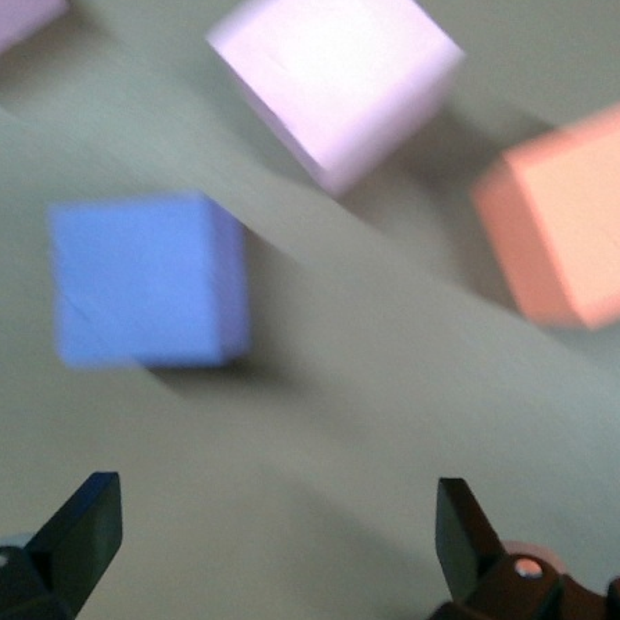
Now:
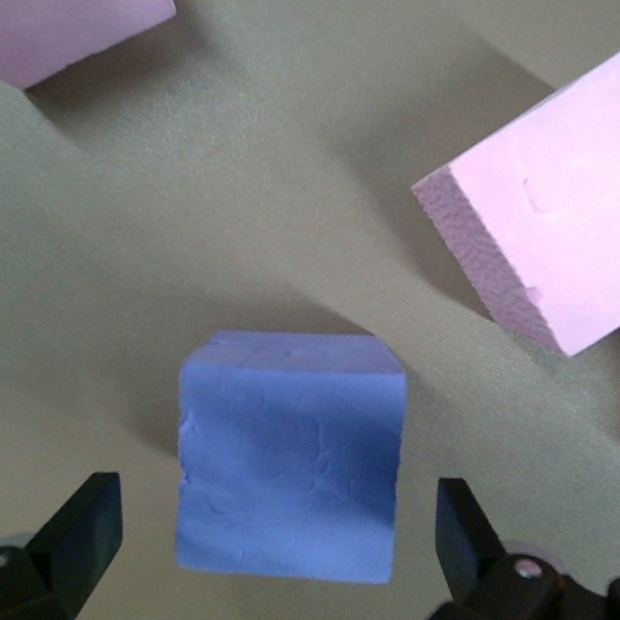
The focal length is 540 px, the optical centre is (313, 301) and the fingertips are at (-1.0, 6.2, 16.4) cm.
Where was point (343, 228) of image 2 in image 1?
[196, 135]
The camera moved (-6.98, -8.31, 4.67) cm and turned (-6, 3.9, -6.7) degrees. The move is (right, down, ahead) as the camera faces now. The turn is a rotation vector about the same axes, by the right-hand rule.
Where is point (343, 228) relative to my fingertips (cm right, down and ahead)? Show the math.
In image 1: (196, 135)
Lens distortion: small
With the camera's turn undone = (196, 135) rotated by (6, -3.9, 6.7) degrees = (176, 52)
Shift in y = 52 − 228 = -176 px
Pixels from centre = 52 − 301 = -249 px
Depth = (focal length × move down − pixels from centre × move ahead) ÷ shift = (540 × (-8.31) − (-249) × 4.67) ÷ (-176) = (-4487.4 − (-1162.83)) ÷ (-176) = -3324.57 ÷ (-176) = 18.9 cm
Right of the camera = (x − centre x) × depth ÷ focal length = (343 − 313) × 18.9 ÷ 540 = 1.1 cm
Down from the camera = (y − centre y) × depth ÷ focal length = (228 − 301) × 18.9 ÷ 540 = -2.6 cm
From the fingertips = (right, down, depth) − fingertips = (1.1, -2.6, 18.9) − (-1.0, 6.2, 16.4) = (2.1, -8.8, 2.5) cm
Between the fingers? no
